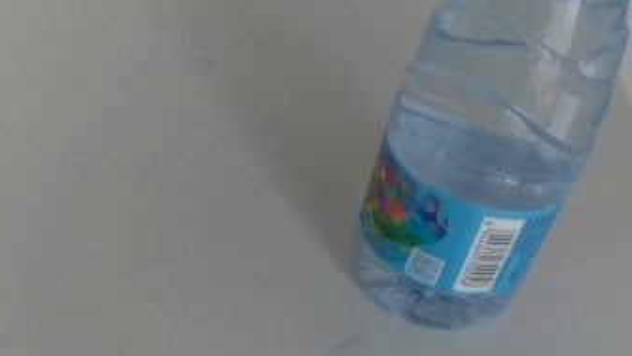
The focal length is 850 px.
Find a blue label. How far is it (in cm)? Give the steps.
Pixel: (462, 247)
Edges: (366, 199), (532, 259)
Apparent size = √((532 - 366)² + (259 - 199)²) = 177 px
True size ≈ 5.9 cm
Depth = focal length · true size / apparent size = 850 · 5.9 / 177 = 28.3 cm
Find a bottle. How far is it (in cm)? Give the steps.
Pixel: (504, 95)
Edges: (409, 68), (592, 141)
Apparent size = √((592 - 409)² + (141 - 68)²) = 197 px
True size ≈ 6.1 cm
Depth = focal length · true size / apparent size = 850 · 6.1 / 197 = 26.3 cm
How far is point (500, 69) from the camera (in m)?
0.25
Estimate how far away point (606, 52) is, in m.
0.25
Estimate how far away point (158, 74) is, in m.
0.40
